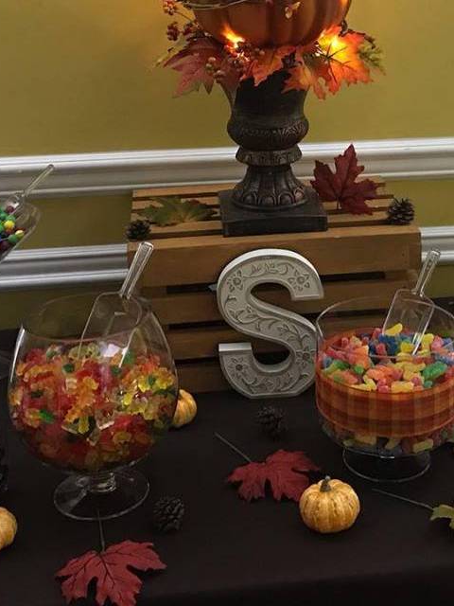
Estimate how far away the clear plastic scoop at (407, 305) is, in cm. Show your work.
Endpoints: (440, 253), (401, 330)
Actual size ~ 10.6 cm
Size in the image = sqrt((440 - 401)**2 + (330 - 253)**2) = 86 px
Focal length ~ 940 px
Distance from the camera = focal length * actual size / size in the image = 940 * 10.6 / 86 = 115.9 cm
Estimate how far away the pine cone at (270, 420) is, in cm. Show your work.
Endpoints: (272, 406), (272, 439)
Actual size ~ 4.1 cm
Size in the image = 439 - 406 = 33 px
Distance from the camera = focal length * actual size / size in the image = 940 * 4.1 / 33 = 116.8 cm
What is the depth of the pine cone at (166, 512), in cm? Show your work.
Endpoints: (168, 495), (168, 532)
Actual size ~ 3.8 cm
Size in the image = 532 - 495 = 37 px
Distance from the camera = focal length * actual size / size in the image = 940 * 3.8 / 37 = 96.5 cm
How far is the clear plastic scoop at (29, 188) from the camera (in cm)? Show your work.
Endpoints: (7, 206), (54, 166)
Actual size ~ 8.9 cm
Size in the image = sqrt((54 - 7)**2 + (206 - 166)**2) = 62 px
Distance from the camera = focal length * actual size / size in the image = 940 * 8.9 / 62 = 134.9 cm
